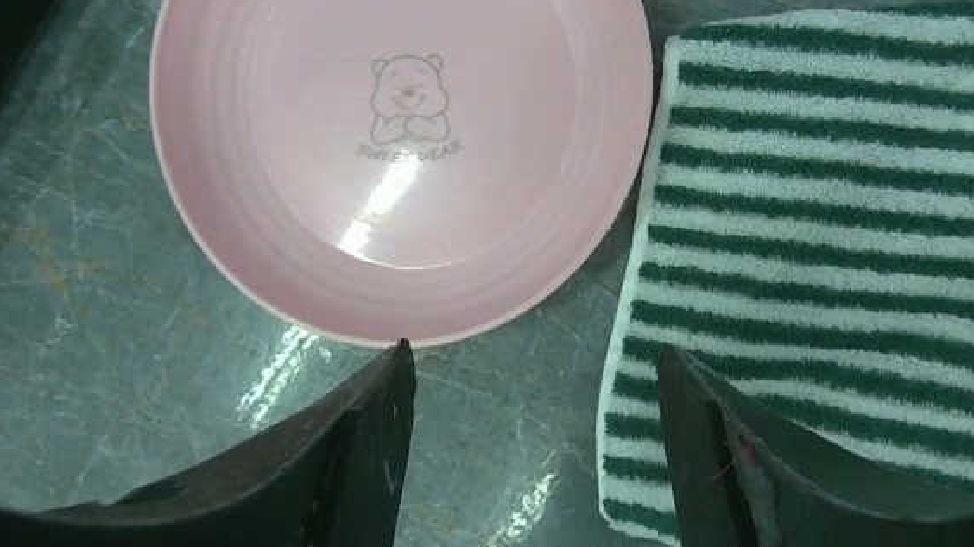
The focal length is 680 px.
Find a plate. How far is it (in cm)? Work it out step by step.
Pixel: (399, 97)
Endpoints: (151, 100), (650, 100)
Size in pixels = 650 − 151 = 499 px
Physical size ≈ 19.7 cm
Depth = focal length × physical size ÷ size in pixels = 680 × 19.7 ÷ 499 = 26.8 cm
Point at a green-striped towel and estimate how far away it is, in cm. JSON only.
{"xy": [867, 226], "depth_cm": 25.2}
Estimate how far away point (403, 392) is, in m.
0.14
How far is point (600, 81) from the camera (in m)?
0.26
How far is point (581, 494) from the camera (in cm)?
28.6
